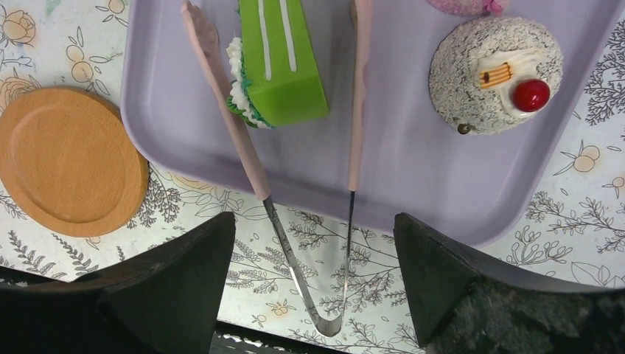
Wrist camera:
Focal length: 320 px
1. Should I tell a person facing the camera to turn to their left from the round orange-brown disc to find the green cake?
yes
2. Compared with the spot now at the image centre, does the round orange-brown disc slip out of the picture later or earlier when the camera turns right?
earlier
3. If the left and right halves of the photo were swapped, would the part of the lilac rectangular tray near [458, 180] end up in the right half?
no
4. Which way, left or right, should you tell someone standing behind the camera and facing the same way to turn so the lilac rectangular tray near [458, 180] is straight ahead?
right
